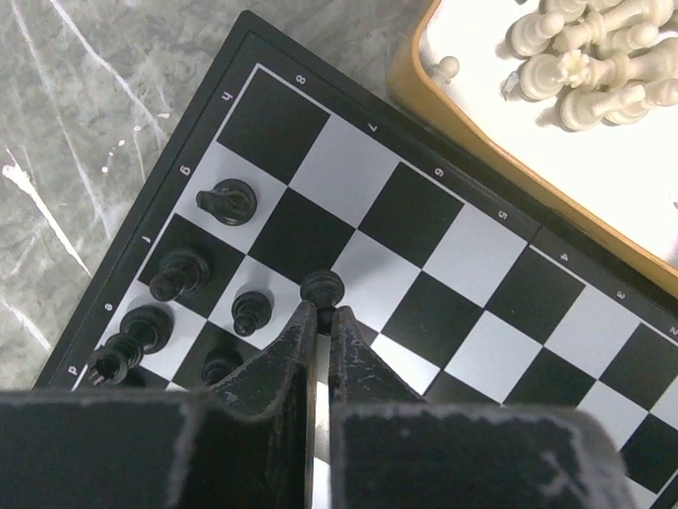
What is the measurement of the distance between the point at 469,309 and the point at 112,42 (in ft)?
0.586

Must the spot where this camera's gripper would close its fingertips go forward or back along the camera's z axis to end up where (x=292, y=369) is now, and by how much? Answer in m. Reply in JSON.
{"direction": "back", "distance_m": 0.059}

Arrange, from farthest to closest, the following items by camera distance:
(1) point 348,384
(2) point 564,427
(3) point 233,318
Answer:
(3) point 233,318
(1) point 348,384
(2) point 564,427

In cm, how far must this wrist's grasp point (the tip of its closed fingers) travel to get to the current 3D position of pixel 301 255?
4.0

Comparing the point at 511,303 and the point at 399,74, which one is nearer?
the point at 399,74

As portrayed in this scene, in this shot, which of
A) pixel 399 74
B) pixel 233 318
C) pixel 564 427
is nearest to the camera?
pixel 564 427

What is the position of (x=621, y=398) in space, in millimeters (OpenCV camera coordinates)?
(128, 65, 202)

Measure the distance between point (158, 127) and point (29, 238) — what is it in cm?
7.3

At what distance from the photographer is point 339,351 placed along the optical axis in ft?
0.329

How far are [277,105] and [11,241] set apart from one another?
0.418 ft

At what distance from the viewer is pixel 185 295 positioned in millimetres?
183

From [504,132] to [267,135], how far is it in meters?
0.099

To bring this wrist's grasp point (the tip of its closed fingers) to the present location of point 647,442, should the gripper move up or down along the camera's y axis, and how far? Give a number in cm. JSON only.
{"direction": "down", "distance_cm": 6.9}

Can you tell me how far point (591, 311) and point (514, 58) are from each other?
11.1 cm

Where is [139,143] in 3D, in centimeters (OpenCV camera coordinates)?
(-8.2, -4.5, 18.8)

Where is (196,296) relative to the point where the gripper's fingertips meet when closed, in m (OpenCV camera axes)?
(-0.054, -0.002, 0.035)

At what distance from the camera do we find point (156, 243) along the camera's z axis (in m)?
0.180

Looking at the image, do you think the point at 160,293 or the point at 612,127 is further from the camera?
the point at 612,127

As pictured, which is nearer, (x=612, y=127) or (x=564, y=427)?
(x=564, y=427)

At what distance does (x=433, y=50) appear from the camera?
0.603 ft

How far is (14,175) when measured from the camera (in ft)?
0.619

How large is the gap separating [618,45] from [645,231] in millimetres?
82

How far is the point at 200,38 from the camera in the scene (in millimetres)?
181

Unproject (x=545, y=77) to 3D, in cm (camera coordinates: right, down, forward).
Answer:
(8.1, -6.9, 17.8)

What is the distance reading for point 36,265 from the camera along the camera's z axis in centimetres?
19.6

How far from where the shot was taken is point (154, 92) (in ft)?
0.606

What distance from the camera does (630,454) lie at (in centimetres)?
20.7
